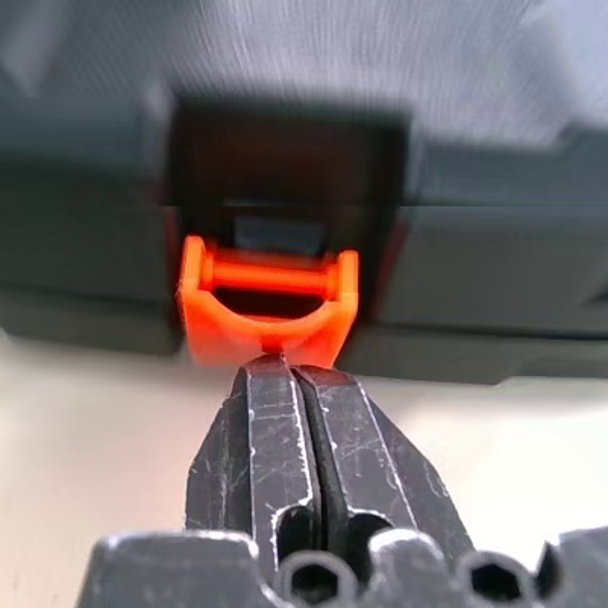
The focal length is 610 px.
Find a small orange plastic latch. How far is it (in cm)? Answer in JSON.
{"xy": [226, 337], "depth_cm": 9.3}
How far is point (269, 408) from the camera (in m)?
0.075
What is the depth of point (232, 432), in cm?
7.3
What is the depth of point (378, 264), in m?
0.094
